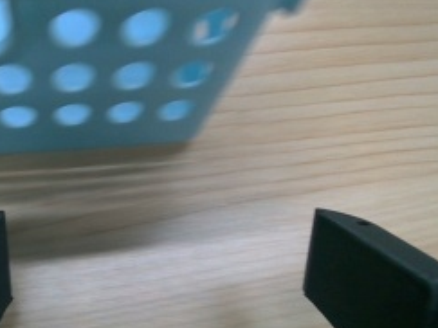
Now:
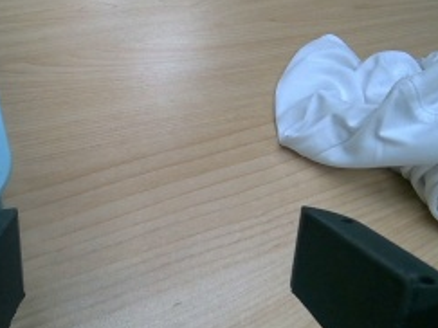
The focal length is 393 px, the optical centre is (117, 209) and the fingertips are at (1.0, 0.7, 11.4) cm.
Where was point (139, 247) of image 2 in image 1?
[343, 127]
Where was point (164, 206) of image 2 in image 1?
[368, 88]
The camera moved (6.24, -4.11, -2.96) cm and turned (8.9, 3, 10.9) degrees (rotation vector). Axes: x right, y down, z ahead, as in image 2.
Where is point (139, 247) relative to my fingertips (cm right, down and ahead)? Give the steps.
Match in image 1: (343, 127)
Lens distortion: small
With the camera's turn undone = (343, 127) rotated by (-8.9, -3, -10.9) degrees = (298, 153)
Shift in x = 298 - 139 = 159 px
Pixels from centre = 298 - 117 = 181 px
Depth = (focal length * move right - pixels from centre * move ahead) / shift = (393 * 6.24 - 181 * (-2.96)) / 159 = (2452.32 - (-535.76)) / 159 = 2988.08 / 159 = 18.8 cm
Right of the camera = (x - centre x) * depth / focal length = (139 - 117) * 18.8 / 393 = 1.1 cm
Down from the camera = (y - centre y) * depth / focal length = (247 - 209) * 18.8 / 393 = 1.8 cm
Offset = (right, down, depth) - fingertips = (1.1, 1.8, 18.8) - (1.0, 0.7, 11.4) = (0.1, 1.1, 7.4) cm
If I closed now, would that point be between the fingertips? no
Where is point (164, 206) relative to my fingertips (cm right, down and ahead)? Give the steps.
Match in image 1: (368, 88)
Lens distortion: small
With the camera's turn undone = (368, 88) rotated by (-8.9, -3, -10.9) degrees = (311, 115)
Shift in x = 311 - 164 = 147 px
Pixels from centre = 311 - 117 = 194 px
Depth = (focal length * move right - pixels from centre * move ahead) / shift = (393 * 6.24 - 194 * (-2.96)) / 147 = (2452.32 - (-574.24)) / 147 = 3026.56 / 147 = 20.6 cm
Right of the camera = (x - centre x) * depth / focal length = (164 - 117) * 20.6 / 393 = 2.5 cm
Down from the camera = (y - centre y) * depth / focal length = (206 - 209) * 20.6 / 393 = -0.2 cm
Offset = (right, down, depth) - fingertips = (2.5, -0.2, 20.6) - (1.0, 0.7, 11.4) = (1.5, -0.9, 9.2) cm
If I closed now, would that point be between the fingertips? no
